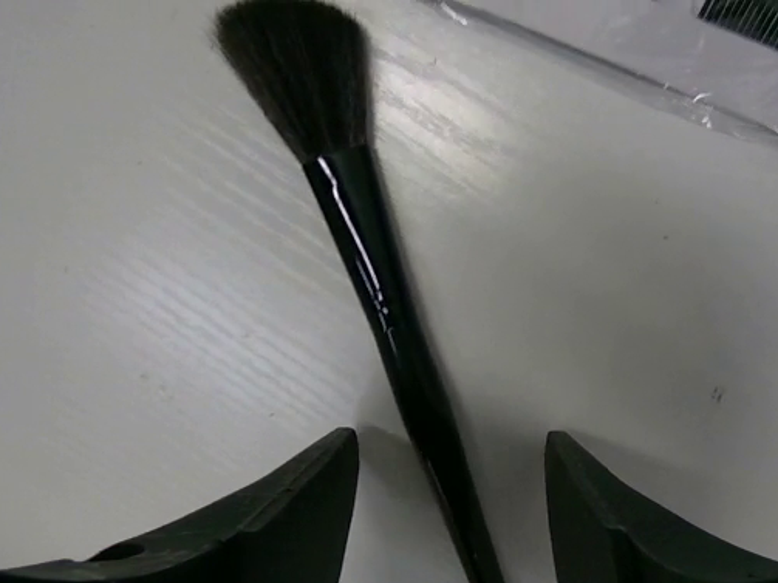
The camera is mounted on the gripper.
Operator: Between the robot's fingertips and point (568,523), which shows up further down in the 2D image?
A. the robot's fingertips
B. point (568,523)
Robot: B
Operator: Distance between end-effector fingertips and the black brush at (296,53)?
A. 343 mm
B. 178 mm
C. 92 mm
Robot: C
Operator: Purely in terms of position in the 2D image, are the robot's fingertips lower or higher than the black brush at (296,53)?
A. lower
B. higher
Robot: A
